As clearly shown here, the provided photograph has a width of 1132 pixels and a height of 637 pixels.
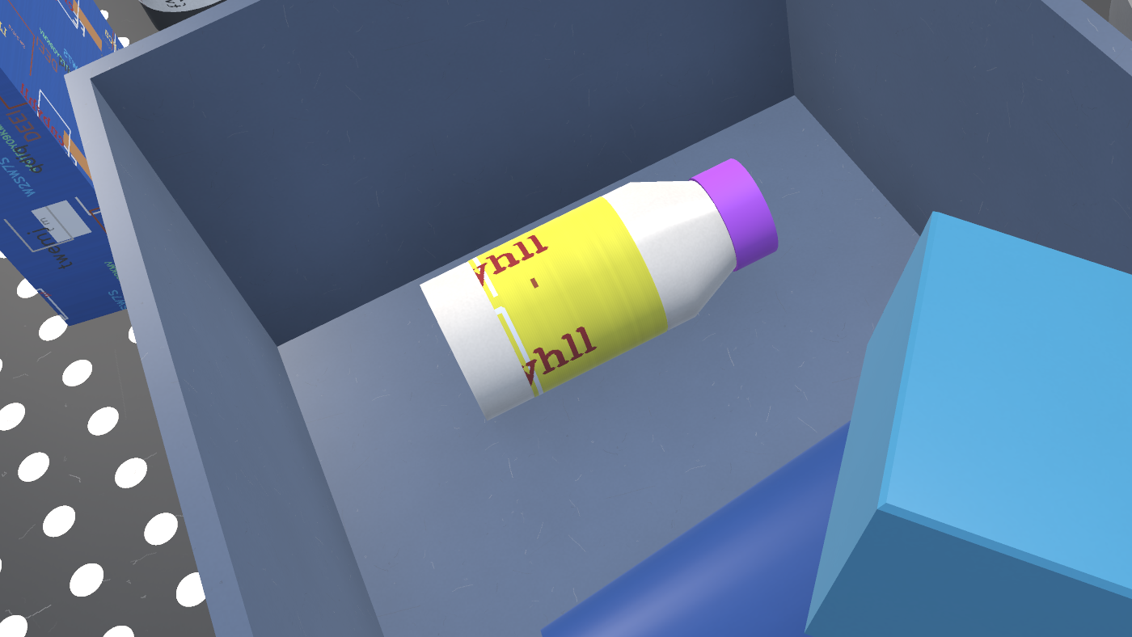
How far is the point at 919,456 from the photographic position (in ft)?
0.612

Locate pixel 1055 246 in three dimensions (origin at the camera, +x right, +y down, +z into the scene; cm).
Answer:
(11.6, -1.7, 29.5)

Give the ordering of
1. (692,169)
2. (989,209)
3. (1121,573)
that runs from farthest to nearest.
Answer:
(692,169) → (989,209) → (1121,573)

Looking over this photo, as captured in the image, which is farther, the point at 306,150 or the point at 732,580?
the point at 306,150

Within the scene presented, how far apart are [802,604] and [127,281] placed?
15.3 cm

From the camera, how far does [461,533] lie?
344 mm

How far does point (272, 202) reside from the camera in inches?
14.02

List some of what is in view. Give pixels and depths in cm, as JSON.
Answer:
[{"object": "bottle", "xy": [597, 281], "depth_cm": 33.6}]

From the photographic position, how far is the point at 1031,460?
189 mm

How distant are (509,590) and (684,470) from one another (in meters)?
0.057

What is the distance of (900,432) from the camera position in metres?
0.189

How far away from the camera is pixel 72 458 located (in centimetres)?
39.3

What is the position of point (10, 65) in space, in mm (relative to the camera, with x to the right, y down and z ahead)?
(-155, -71, 349)

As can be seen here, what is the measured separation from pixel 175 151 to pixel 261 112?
0.081 ft

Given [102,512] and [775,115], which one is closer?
[102,512]

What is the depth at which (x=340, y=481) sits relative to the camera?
363 mm

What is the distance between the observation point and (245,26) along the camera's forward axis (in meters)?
0.313

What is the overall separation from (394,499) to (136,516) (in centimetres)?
8.3
